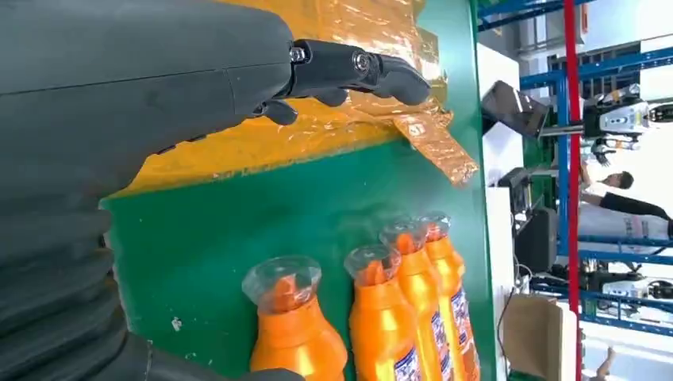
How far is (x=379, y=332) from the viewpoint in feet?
1.144

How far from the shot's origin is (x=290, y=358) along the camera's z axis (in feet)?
0.844

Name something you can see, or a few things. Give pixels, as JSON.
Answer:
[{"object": "bench", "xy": [261, 205]}, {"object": "sheet", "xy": [333, 119]}]

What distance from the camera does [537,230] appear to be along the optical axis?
3.453ft

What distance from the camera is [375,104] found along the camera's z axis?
16.37 inches

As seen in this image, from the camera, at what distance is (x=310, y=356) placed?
0.263 m

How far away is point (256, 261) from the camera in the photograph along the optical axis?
28.7 cm

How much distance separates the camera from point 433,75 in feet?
1.898

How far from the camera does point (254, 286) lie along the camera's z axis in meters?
0.267
